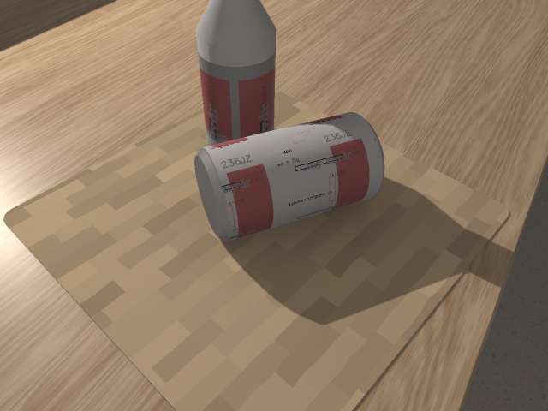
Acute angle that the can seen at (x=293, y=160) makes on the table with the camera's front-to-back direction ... 66 degrees
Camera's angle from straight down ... 45 degrees
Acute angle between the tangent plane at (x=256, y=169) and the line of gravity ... 60 degrees
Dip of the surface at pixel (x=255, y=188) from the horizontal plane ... 51 degrees
